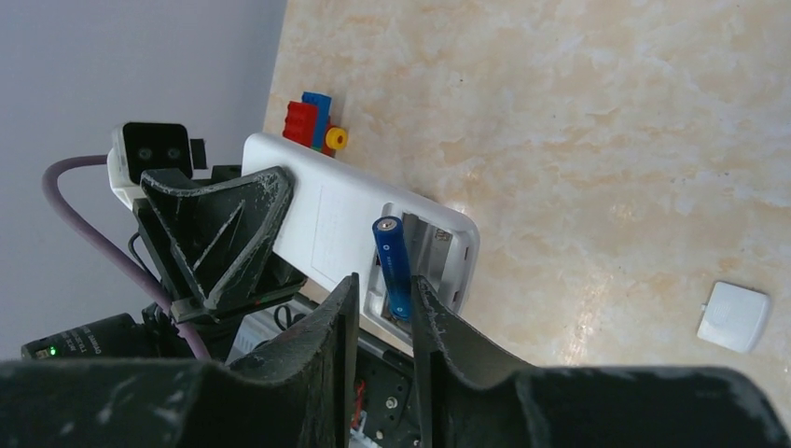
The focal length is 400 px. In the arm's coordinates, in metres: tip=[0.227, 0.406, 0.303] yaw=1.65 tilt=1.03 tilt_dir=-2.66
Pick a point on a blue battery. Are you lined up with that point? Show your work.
Blue battery: at (394, 266)
Going straight down, the gripper lands at: (385, 282)
Error right in the picture ≈ 0.009 m
Error up in the picture ≈ 0.006 m
Picture right, in the arm's axes = (cos(yaw), sin(yaw)) = (cos(1.65), sin(1.65)) = (-0.079, 0.997)
Picture up, in the arm's axes = (-sin(yaw), cos(yaw)) = (-0.997, -0.079)
Move = error right · picture right + error up · picture up = 0.009 · (-0.079, 0.997) + 0.006 · (-0.997, -0.079) = (-0.007, 0.008) m
New position = tip + move = (0.227, 0.406) + (-0.007, 0.008) = (0.220, 0.414) m
Length of the move = √((-0.007)² + 0.008²) = 0.011 m
Lined up (within 0.02 m)? 0.011 < 0.02, so yes
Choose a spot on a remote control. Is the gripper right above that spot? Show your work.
Remote control: at (326, 210)
Going straight down, the gripper lands at: (385, 282)
Error right in the picture ≈ -0.030 m
Error up in the picture ≈ 0.028 m
Picture right, in the arm's axes = (cos(yaw), sin(yaw)) = (cos(1.65), sin(1.65)) = (-0.079, 0.997)
Picture up, in the arm's axes = (-sin(yaw), cos(yaw)) = (-0.997, -0.079)
Move = error right · picture right + error up · picture up = -0.030 · (-0.079, 0.997) + 0.028 · (-0.997, -0.079) = (-0.026, -0.032) m
New position = tip + move = (0.227, 0.406) + (-0.026, -0.032) = (0.201, 0.374) m
Length of the move = √((-0.026)² + (-0.032)²) = 0.041 m
Lined up (within 0.02 m)? 0.041 ≥ 0.02, so no
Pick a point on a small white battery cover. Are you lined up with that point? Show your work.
Small white battery cover: at (735, 316)
Going straight down, the gripper lands at: (385, 282)
Error right in the picture ≈ 0.135 m
Error up in the picture ≈ -0.043 m
Picture right, in the arm's axes = (cos(yaw), sin(yaw)) = (cos(1.65), sin(1.65)) = (-0.079, 0.997)
Picture up, in the arm's axes = (-sin(yaw), cos(yaw)) = (-0.997, -0.079)
Move = error right · picture right + error up · picture up = 0.135 · (-0.079, 0.997) + (-0.043) · (-0.997, -0.079) = (0.032, 0.138) m
New position = tip + move = (0.227, 0.406) + (0.032, 0.138) = (0.259, 0.544) m
Length of the move = √(0.032² + 0.138²) = 0.142 m
Lined up (within 0.02 m)? 0.142 ≥ 0.02, so no
